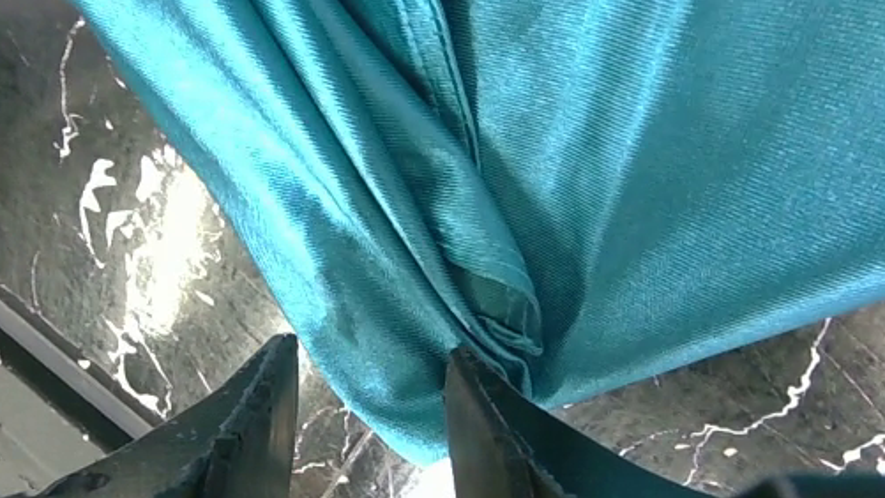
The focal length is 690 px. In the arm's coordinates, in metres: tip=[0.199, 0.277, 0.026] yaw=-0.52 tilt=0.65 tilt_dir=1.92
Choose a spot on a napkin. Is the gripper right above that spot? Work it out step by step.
Napkin: pixel (594, 67)
Where the gripper would land: (364, 358)
Offset right in the image ≈ 0.037 m
Offset up in the image ≈ 0.062 m
Image right, in the arm's axes = (cos(yaw), sin(yaw)) = (cos(-0.52), sin(-0.52)) = (0.868, -0.497)
Image up, in the arm's axes = (-sin(yaw), cos(yaw)) = (0.497, 0.868)
Move = offset right × image right + offset up × image up = 0.037 × (0.868, -0.497) + 0.062 × (0.497, 0.868) = (0.063, 0.035) m
New position = tip + move = (0.199, 0.277) + (0.063, 0.035) = (0.262, 0.312) m
Length of the move = √(0.063² + 0.035²) = 0.072 m
Lined up (within 0.02 m)? 0.072 ≥ 0.02, so no
